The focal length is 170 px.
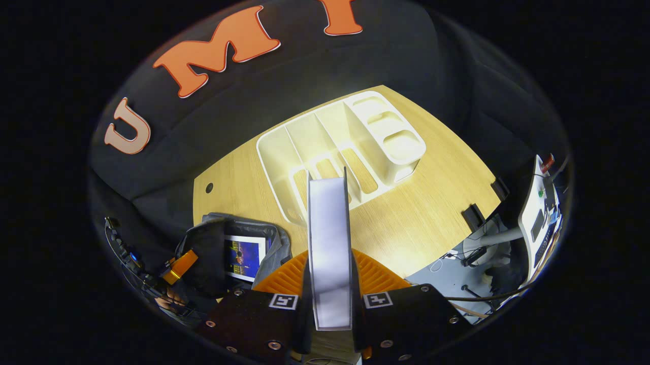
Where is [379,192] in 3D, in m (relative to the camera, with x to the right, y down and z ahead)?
(0.138, 0.017, 0.411)

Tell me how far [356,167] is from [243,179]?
1.377ft

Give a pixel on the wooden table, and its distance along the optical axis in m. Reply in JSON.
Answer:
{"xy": [405, 223], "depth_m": 0.360}

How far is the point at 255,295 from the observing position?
0.064 meters

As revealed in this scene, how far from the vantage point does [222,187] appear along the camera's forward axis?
58.2cm

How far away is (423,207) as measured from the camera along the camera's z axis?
363mm

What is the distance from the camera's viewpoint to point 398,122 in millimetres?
316

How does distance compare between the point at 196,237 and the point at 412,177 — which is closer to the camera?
the point at 196,237

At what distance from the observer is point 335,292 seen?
104 mm

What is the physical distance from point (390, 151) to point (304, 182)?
0.275m

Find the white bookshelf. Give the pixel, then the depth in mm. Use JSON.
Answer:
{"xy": [345, 147], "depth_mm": 494}

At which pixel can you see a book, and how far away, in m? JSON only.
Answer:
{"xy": [328, 253], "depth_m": 0.119}

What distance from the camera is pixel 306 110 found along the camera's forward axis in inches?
23.92

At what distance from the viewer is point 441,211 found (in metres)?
0.344

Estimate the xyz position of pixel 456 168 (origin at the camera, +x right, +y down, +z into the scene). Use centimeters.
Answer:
(38.7, -6.1, 37.0)

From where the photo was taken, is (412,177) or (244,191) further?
(244,191)

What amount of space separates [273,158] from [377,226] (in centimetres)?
33.8

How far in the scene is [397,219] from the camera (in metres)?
0.371

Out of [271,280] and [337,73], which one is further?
[337,73]

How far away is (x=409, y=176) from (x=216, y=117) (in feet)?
2.163
